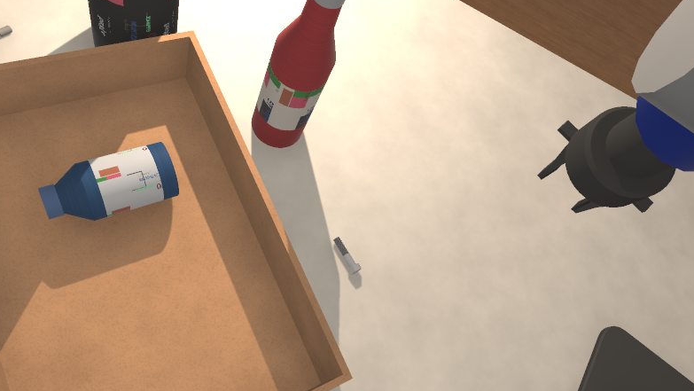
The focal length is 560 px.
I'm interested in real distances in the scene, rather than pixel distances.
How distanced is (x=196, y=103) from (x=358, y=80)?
0.684 feet

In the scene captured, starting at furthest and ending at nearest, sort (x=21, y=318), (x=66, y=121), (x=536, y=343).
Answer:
1. (x=536, y=343)
2. (x=66, y=121)
3. (x=21, y=318)

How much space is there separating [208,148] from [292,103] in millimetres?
116

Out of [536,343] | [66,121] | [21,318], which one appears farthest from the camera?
[536,343]

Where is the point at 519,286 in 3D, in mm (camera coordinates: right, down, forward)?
(207, 109, 668)

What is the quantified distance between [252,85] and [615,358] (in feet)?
1.762

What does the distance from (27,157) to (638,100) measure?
535 millimetres

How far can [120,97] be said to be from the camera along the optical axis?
1.981 feet

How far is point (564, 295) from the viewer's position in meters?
0.683

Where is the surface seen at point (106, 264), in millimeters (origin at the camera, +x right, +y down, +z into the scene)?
(-228, 66, 531)

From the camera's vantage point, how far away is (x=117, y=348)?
1.655 ft

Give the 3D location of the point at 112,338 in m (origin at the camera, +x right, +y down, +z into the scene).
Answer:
(-0.213, 0.129, 0.507)

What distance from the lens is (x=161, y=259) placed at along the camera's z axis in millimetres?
549

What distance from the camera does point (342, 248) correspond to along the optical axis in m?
0.607

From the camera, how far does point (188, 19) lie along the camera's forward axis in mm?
675

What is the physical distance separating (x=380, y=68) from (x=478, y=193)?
8.13 inches

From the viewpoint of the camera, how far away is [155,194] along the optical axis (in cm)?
53.4

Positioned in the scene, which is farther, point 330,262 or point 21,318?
point 330,262

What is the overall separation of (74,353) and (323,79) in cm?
33.4

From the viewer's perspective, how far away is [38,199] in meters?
0.536

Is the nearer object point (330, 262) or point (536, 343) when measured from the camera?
point (330, 262)

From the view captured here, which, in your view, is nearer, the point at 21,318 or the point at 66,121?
the point at 21,318

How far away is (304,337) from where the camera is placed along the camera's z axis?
0.549 meters
